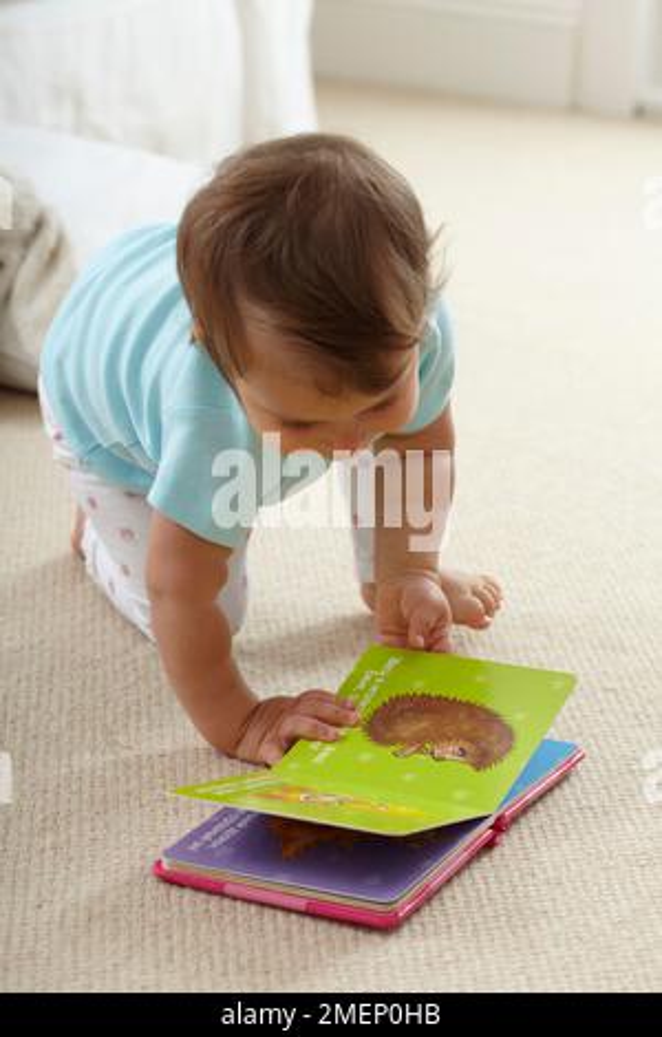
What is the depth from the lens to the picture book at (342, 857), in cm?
149.1
